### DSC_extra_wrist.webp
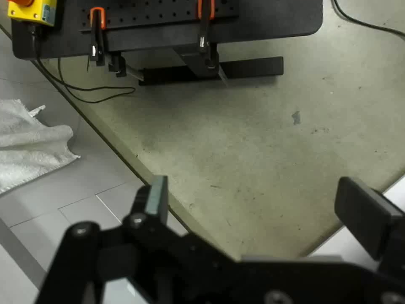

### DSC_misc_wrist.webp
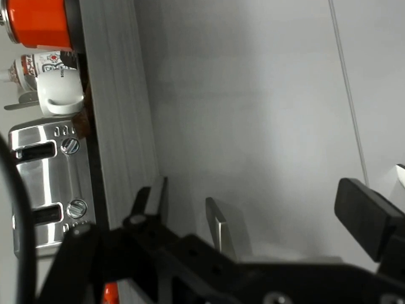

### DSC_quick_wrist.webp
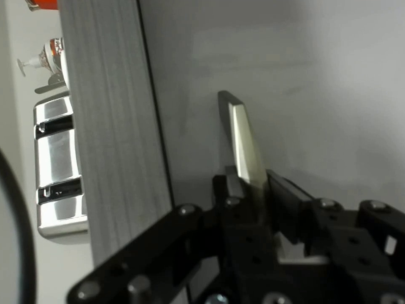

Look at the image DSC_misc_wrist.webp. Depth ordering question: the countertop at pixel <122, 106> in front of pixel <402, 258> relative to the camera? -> No
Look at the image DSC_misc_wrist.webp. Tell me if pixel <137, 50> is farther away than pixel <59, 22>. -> No
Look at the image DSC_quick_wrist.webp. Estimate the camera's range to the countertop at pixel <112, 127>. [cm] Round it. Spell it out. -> Fourteen centimetres
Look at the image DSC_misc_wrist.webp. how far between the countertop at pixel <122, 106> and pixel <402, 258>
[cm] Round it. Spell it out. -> Eighteen centimetres
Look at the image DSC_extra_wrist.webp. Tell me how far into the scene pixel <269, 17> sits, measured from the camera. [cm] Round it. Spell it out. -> Fifty-eight centimetres
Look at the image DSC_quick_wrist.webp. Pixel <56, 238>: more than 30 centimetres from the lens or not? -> Yes
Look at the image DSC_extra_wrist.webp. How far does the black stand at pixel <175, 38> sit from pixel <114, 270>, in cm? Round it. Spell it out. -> Fifty-nine centimetres
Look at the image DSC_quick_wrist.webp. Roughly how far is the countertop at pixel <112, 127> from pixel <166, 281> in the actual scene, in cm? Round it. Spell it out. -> Seven centimetres
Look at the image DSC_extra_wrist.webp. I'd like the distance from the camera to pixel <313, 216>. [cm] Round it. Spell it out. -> One hundred thirty centimetres
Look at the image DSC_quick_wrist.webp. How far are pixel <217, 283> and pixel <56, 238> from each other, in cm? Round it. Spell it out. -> Forty-eight centimetres
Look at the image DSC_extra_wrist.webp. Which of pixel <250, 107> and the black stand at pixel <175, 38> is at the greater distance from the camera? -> Pixel <250, 107>
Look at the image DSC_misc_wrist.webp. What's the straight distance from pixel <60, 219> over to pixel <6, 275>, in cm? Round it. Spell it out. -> Thirty-one centimetres
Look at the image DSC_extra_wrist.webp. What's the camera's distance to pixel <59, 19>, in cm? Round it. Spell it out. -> Sixty-seven centimetres
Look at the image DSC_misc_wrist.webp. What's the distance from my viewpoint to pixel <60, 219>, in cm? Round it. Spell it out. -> Fifty-three centimetres
